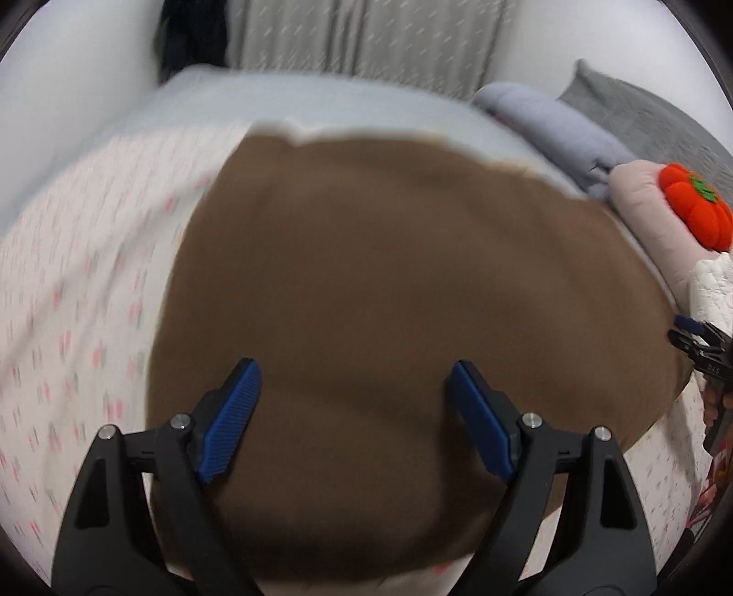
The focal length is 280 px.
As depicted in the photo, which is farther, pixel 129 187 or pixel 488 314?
pixel 129 187

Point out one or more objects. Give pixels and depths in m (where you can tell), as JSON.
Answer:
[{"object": "orange pumpkin plush", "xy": [697, 211]}, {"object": "cherry-print sheet", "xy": [83, 294]}, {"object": "large brown garment", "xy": [394, 284], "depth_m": 0.163}]

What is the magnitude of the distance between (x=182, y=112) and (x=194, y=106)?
0.064 meters

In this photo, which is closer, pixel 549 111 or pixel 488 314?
pixel 488 314

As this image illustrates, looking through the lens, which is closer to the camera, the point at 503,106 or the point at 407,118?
the point at 407,118

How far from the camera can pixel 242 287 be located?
149 millimetres

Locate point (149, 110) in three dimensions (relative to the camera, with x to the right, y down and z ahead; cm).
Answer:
(-61.7, -54.8, 52.4)

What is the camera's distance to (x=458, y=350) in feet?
0.460

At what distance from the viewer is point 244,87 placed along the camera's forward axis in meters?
0.724

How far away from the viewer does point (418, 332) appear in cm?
14.6

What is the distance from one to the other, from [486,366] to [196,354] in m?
0.149

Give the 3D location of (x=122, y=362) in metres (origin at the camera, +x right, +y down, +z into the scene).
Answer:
(-0.166, 0.048, 0.143)

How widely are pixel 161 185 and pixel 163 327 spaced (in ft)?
0.869

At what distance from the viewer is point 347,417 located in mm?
118

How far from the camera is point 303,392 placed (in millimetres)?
124

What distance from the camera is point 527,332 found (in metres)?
0.147

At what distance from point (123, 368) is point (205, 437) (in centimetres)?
13.9

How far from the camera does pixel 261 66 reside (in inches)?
57.76
